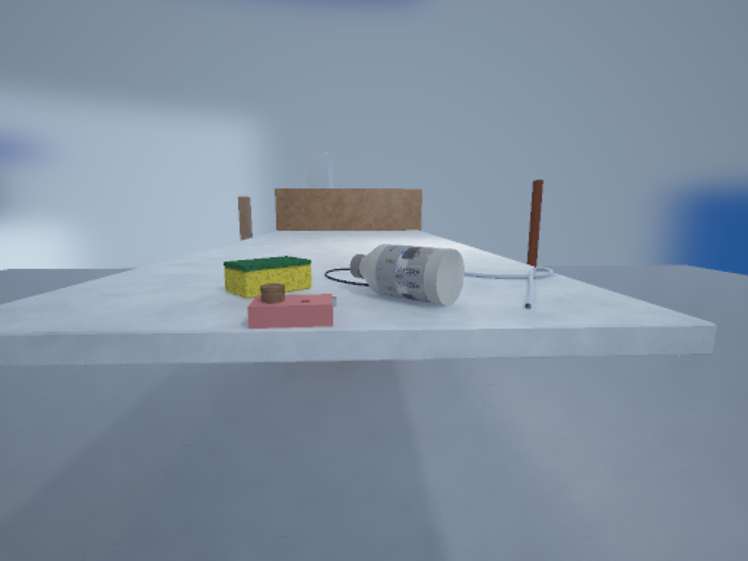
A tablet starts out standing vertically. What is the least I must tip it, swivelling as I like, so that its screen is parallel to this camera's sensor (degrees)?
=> 10
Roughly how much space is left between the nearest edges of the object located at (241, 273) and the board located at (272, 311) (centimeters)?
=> 7
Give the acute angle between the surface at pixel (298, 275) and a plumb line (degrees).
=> 1
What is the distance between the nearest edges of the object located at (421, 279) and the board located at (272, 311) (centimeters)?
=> 7
